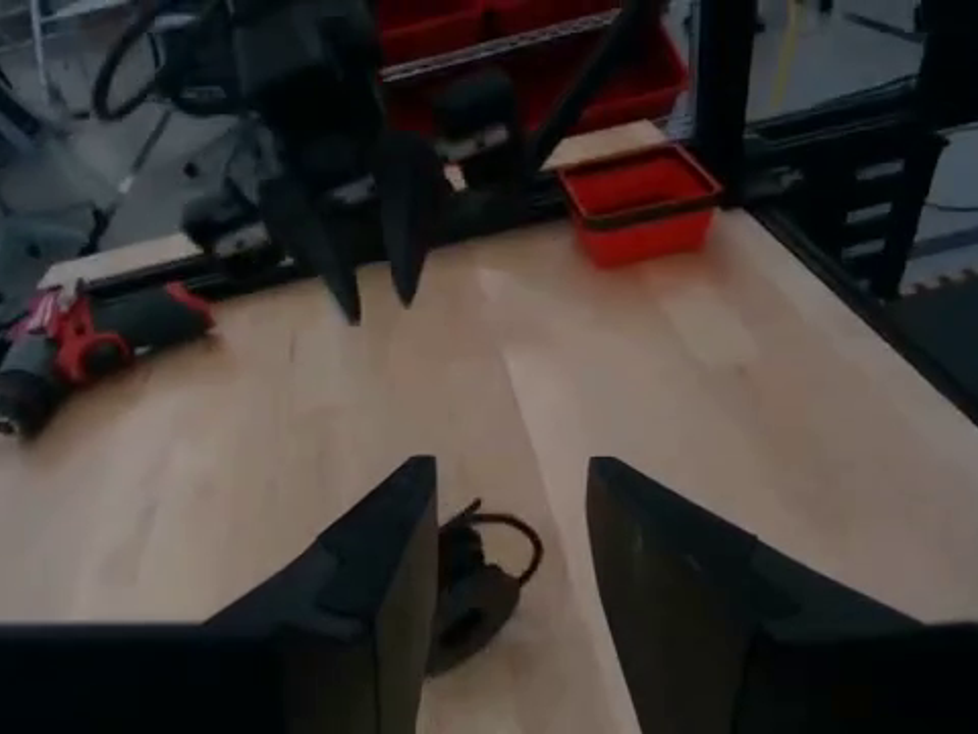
The black reel at (477,602) sits 0.22m from the gripper's fingertips.
